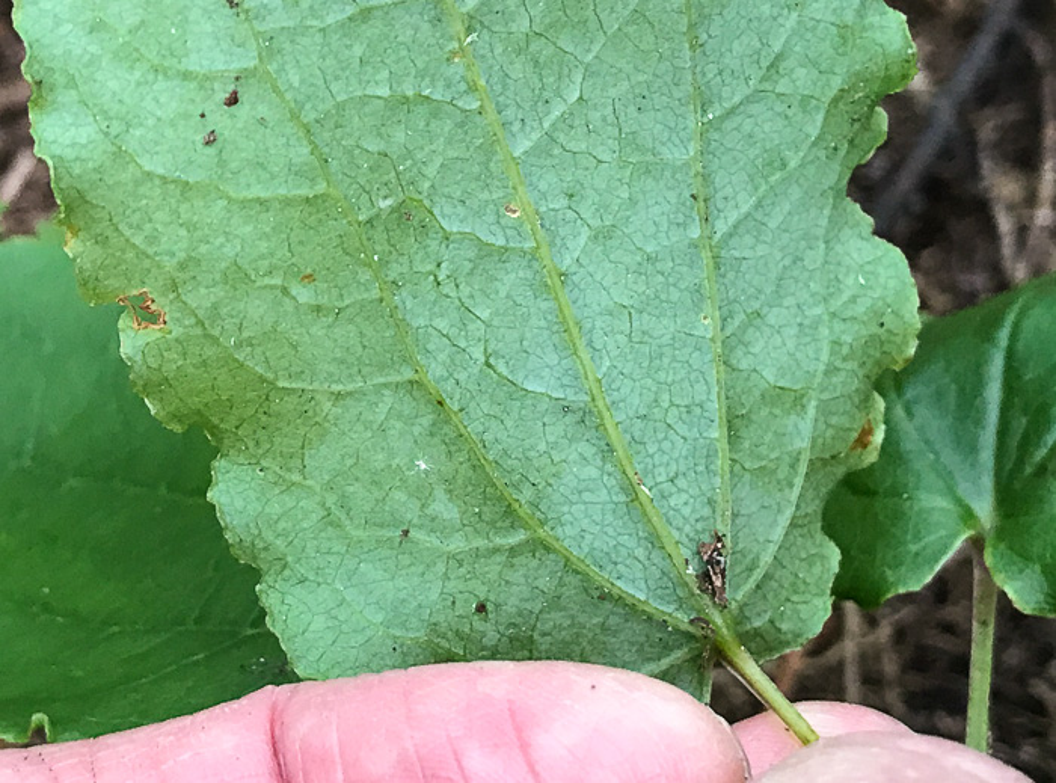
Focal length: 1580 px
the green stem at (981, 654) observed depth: 111 millimetres
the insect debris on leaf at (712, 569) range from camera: 98 millimetres
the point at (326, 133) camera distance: 89 millimetres
